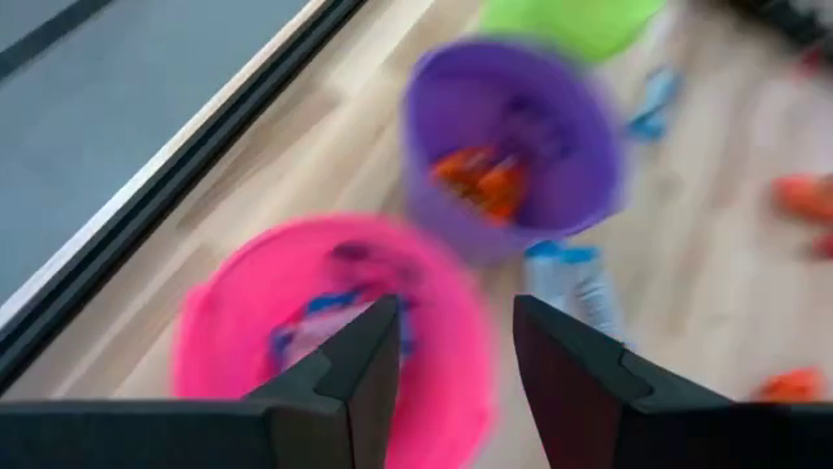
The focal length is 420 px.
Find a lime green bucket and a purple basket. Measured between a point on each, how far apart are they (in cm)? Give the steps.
Lime green bucket: pixel (591, 28), depth: about 30.7 cm
Purple basket: pixel (484, 78), depth: about 30.9 cm
Offset in the image plane: about 8.7 cm
Depth offset = 30.9 - 30.7 = 0.2 cm
Total distance = sqrt(offset in the image plane^2 + depth offset^2) = sqrt(8.7^2 + 0.2^2) = 8.7 cm
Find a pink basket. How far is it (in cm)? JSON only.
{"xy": [267, 280], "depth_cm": 23.1}
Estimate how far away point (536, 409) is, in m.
0.090
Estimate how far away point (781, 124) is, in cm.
47.3
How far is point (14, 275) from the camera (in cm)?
101.7
